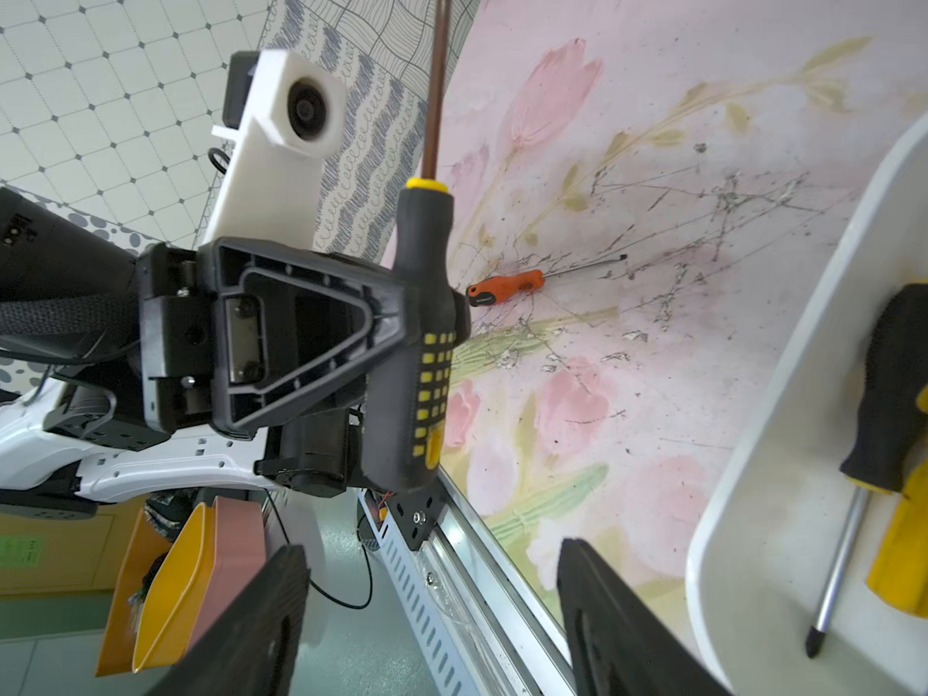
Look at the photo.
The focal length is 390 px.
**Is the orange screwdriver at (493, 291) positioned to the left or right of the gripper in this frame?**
right

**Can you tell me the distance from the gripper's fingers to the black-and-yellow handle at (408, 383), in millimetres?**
around 45 millimetres

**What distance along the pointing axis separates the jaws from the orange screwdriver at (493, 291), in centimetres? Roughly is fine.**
around 29 centimetres

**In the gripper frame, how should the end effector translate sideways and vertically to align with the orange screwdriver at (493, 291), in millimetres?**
60 millimetres right and 41 millimetres down

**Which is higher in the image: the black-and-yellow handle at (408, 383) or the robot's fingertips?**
the black-and-yellow handle at (408, 383)

